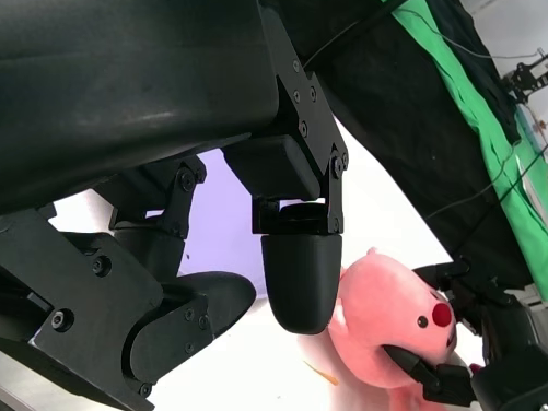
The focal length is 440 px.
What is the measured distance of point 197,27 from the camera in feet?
0.226

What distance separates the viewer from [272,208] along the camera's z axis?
0.456ft

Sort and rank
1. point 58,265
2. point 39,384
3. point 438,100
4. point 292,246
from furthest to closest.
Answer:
point 438,100, point 39,384, point 292,246, point 58,265

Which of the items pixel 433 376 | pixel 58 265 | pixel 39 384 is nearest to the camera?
pixel 58 265

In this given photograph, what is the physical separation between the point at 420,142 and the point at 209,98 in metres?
0.983

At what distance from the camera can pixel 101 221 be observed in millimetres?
265

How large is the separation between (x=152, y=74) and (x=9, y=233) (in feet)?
0.103

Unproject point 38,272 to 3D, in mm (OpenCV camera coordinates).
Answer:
(-37, 11, 68)

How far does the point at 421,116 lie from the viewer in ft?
3.151

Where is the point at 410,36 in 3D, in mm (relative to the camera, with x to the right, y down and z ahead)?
(282, -348, 901)

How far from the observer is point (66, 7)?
0.179 ft

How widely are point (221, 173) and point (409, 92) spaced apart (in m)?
0.705

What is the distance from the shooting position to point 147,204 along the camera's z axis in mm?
129

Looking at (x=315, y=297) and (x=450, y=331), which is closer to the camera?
(x=315, y=297)

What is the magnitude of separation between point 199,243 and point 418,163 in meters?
0.798

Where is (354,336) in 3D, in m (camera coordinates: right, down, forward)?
(0.065, 0.105, 0.341)

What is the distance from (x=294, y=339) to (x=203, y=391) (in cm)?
10.3

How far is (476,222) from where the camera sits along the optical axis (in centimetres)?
100.4

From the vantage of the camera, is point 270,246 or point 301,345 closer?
point 270,246

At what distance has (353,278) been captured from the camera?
0.346m

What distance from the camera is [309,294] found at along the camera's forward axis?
0.135 meters

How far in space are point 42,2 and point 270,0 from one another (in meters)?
0.981

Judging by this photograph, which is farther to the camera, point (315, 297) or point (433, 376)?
point (433, 376)
